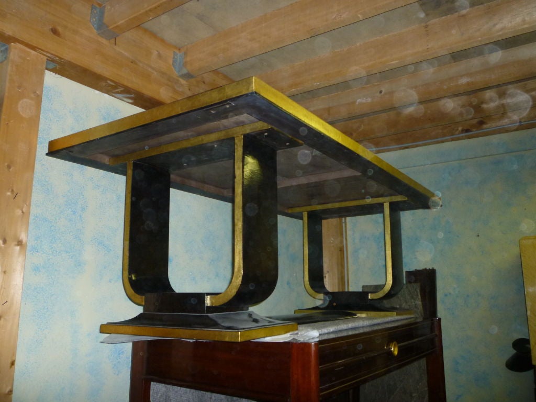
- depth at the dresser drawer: 2.84 metres
